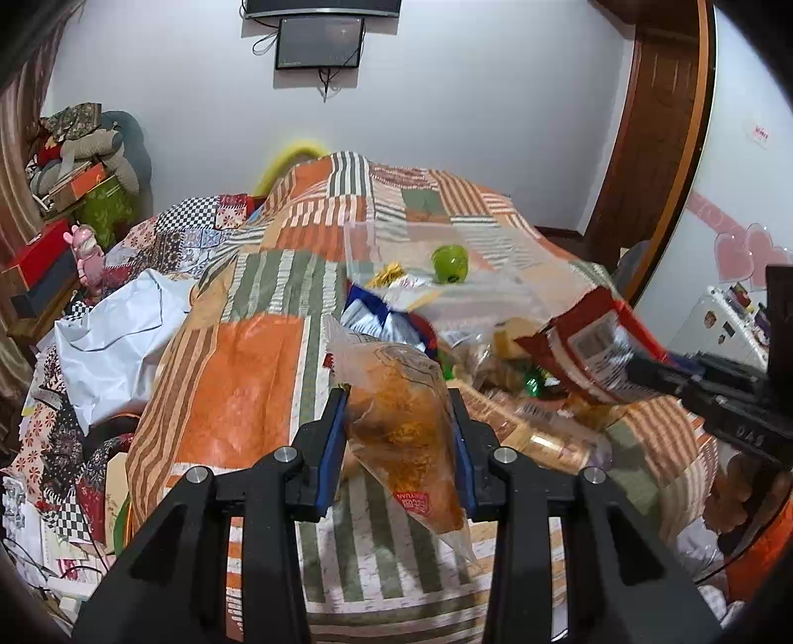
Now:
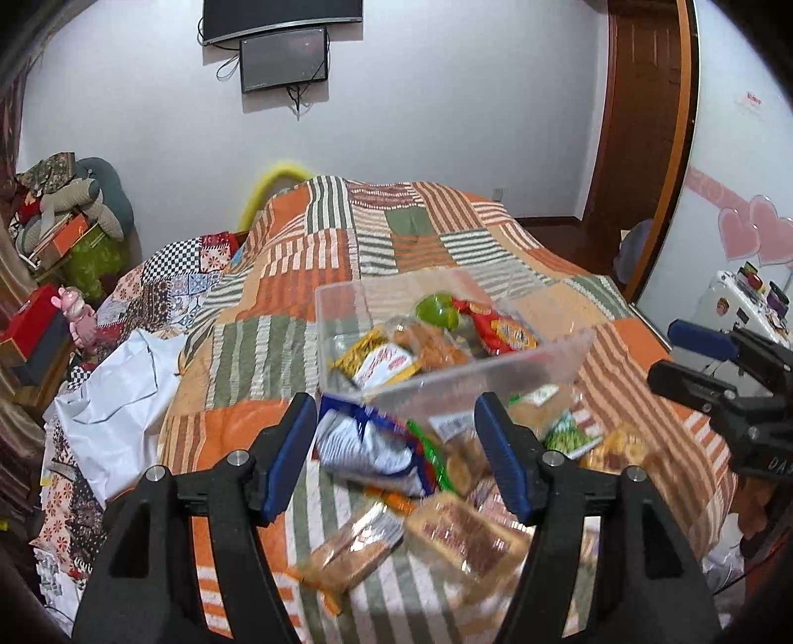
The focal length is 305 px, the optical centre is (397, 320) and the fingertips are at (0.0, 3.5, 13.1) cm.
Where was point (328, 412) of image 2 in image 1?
[354, 302]
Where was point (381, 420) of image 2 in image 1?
[401, 314]
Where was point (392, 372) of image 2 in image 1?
[410, 296]
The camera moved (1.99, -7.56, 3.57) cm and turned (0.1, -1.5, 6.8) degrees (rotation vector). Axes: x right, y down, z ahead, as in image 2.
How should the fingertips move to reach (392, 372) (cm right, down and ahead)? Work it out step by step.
In image 1: (410, 296)
Lens distortion: small
Corrected for the turn = (410, 296) rotated by (-0.1, 1.5, -6.8) degrees = (415, 295)
Parallax in y = 295 - 372 = -77 px
Pixels from centre = 295 - 320 = -25 px
Depth = (focal length · move down - pixels from centre · move ahead) / parallax = (305 · (-7.56) - (-25) · 3.57) / (-77) = (-2305.8 - (-89.25)) / (-77) = -2216.55 / (-77) = 28.8 cm
Right of the camera = (x - centre x) · depth / focal length = (392 - 397) · 28.8 / 305 = -0.5 cm
Down from the camera = (y - centre y) · depth / focal length = (372 - 320) · 28.8 / 305 = 4.9 cm
From the fingertips = (right, down, depth) - fingertips = (-0.5, 4.9, 28.8) - (0.0, 3.5, 13.1) = (-0.5, 1.4, 15.7) cm
Would the fingertips close on that exact spot? no
